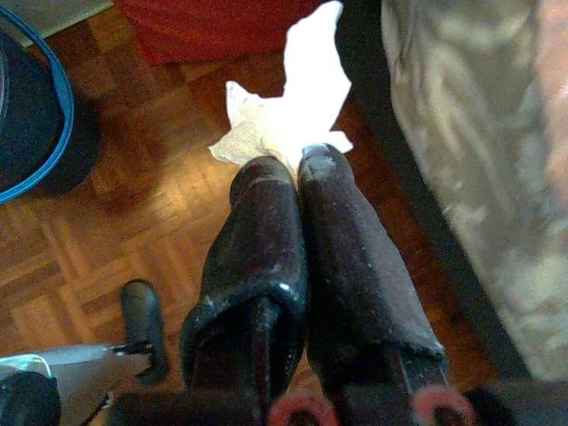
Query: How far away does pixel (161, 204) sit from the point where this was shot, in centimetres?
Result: That's 67.7 cm.
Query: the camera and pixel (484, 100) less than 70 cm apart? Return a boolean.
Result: true
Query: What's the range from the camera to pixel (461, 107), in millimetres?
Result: The depth is 316 mm.
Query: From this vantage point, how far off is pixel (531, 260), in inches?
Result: Close to 13.0 in.
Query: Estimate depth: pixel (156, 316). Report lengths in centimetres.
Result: Depth: 66.4 cm.
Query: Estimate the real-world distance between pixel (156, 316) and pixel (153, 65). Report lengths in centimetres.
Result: About 47.7 cm apart.
